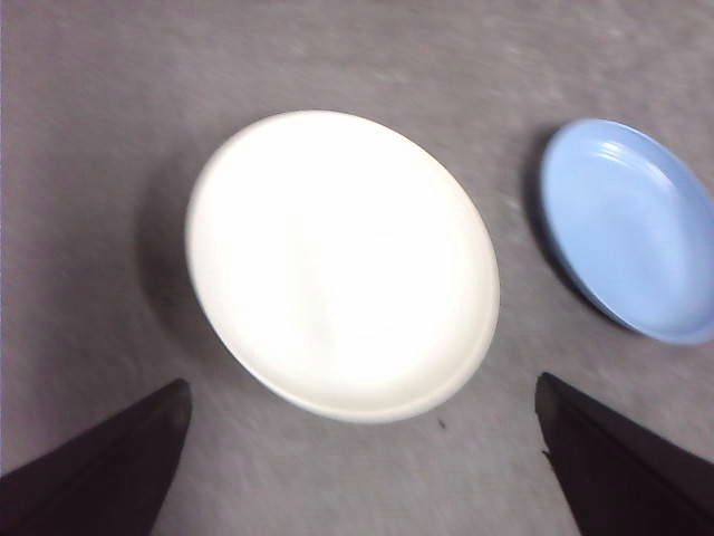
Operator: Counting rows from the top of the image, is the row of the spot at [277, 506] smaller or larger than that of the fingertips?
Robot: Larger.
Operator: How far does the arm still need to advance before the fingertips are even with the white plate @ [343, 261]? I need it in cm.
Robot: 21.8 cm.
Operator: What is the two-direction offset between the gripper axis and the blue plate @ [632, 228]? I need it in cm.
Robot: Right 23.6 cm and down 5.4 cm.
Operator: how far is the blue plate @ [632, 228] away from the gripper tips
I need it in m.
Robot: 0.411 m.
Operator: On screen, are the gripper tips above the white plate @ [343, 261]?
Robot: No.
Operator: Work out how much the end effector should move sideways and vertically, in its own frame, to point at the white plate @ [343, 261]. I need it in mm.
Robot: Left 16 mm and down 45 mm.
